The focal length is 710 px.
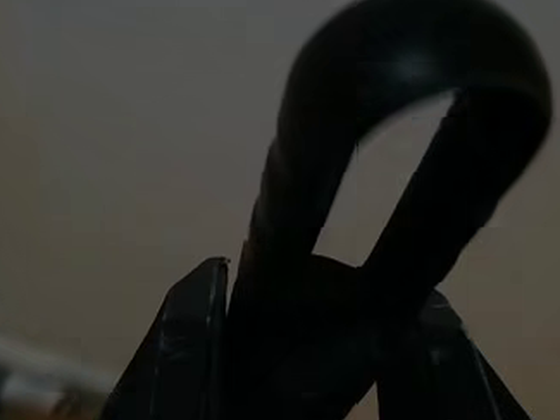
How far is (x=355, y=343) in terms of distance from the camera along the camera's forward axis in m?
0.092

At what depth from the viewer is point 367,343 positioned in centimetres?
9.1

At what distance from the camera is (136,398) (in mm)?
79

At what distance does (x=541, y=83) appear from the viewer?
0.215ft

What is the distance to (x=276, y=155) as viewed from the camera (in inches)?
2.99

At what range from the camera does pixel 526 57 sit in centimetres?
6.4

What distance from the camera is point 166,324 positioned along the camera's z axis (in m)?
0.091

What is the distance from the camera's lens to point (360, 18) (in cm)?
6.3
